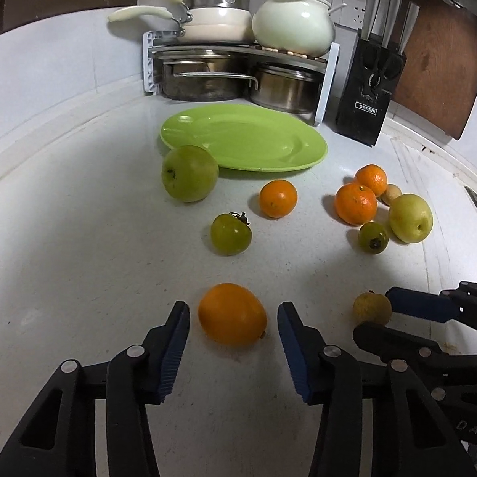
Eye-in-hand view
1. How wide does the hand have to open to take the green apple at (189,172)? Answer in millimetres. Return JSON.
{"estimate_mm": 48}
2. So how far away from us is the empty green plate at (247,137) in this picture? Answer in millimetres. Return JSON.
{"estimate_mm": 294}
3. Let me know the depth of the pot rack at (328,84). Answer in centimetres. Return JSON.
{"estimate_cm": 29.6}
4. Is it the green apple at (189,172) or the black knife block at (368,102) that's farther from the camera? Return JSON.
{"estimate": "black knife block"}
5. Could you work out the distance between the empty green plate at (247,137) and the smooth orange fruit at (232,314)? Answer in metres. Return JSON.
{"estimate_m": 0.257}
